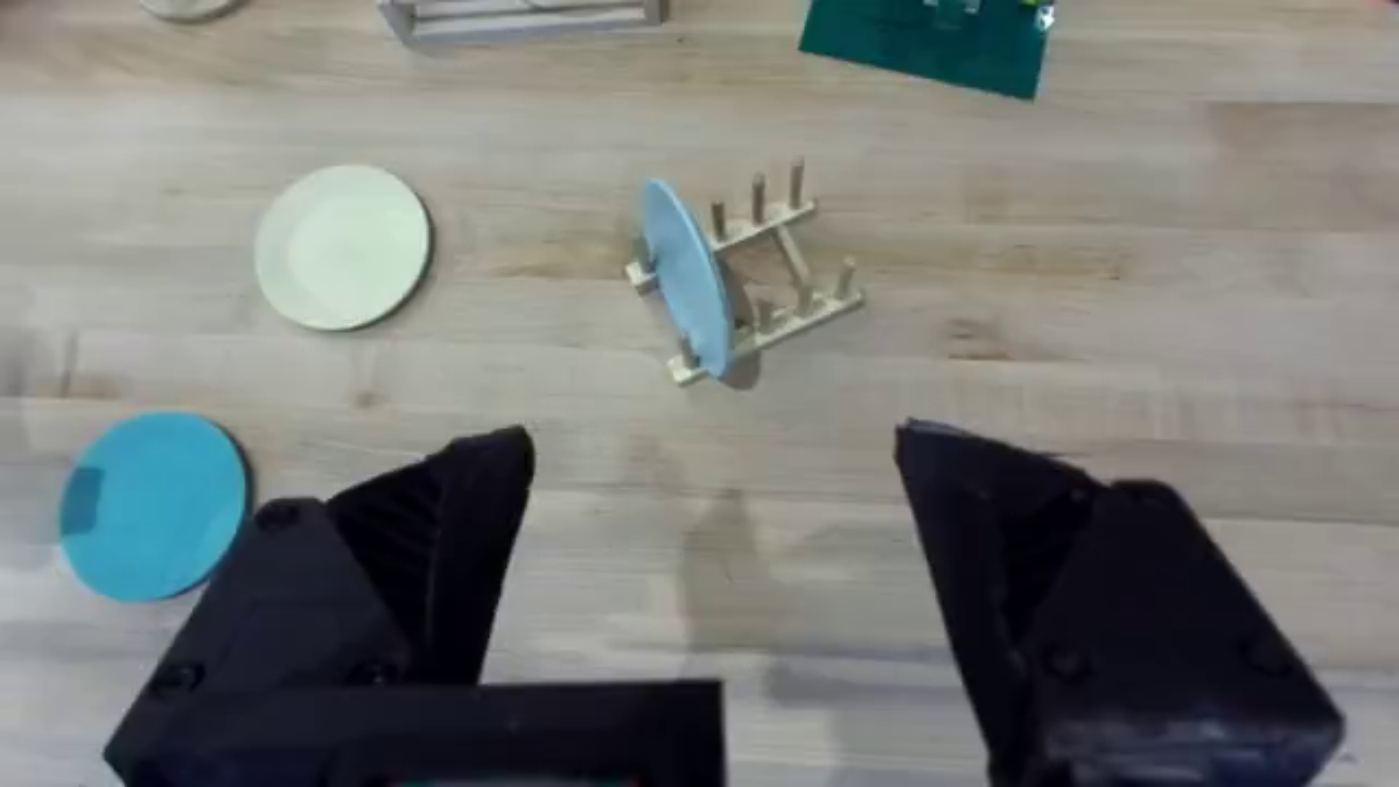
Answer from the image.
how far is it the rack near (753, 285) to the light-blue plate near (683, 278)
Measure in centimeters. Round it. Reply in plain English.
The direct distance between the rack near (753, 285) and the light-blue plate near (683, 278) works out to 7 cm.

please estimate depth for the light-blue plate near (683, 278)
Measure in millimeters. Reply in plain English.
The camera is separated from the light-blue plate near (683, 278) by 458 mm.

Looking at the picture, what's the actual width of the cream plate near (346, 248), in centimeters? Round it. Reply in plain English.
From the image, the width of the cream plate near (346, 248) is estimated at 12 cm.

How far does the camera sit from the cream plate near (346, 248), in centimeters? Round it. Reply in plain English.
In camera coordinates, the cream plate near (346, 248) has a depth of 53 cm.

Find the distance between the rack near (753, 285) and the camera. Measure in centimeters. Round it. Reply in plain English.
The distance from the camera to the rack near (753, 285) is 51 cm.

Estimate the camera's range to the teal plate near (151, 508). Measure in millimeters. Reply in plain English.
Along the camera's viewing axis, the teal plate near (151, 508) is 490 mm out.

